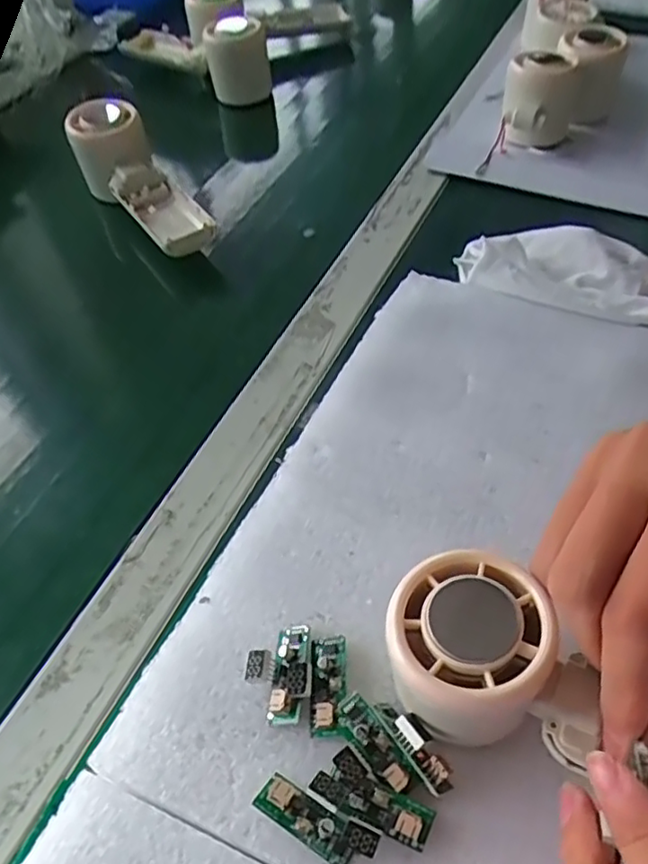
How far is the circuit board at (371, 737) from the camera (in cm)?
22.9
